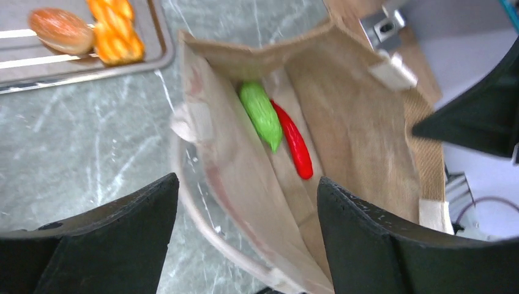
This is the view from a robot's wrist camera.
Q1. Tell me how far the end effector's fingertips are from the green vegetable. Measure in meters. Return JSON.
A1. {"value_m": 0.26}

